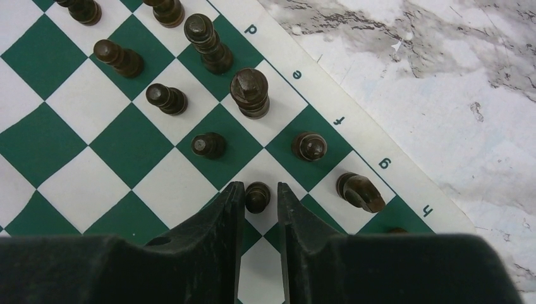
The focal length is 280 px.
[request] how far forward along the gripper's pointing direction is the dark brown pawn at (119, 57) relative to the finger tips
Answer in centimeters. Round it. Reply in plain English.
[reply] The remaining forward travel before the fingers are even with the dark brown pawn at (119, 57) is 5 centimeters.
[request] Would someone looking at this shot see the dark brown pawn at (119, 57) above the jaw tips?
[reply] Yes.
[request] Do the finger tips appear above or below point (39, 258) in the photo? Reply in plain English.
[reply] The finger tips appear above point (39, 258) in the photo.
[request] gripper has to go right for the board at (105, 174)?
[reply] No.
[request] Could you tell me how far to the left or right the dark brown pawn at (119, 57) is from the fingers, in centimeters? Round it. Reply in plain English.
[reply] The off-center distance of the dark brown pawn at (119, 57) from the gripper centerline is 7 centimeters left.
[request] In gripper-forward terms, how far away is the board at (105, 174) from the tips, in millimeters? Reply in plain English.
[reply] The approach depth from the fingertips to the board at (105, 174) is about 13 millimeters.
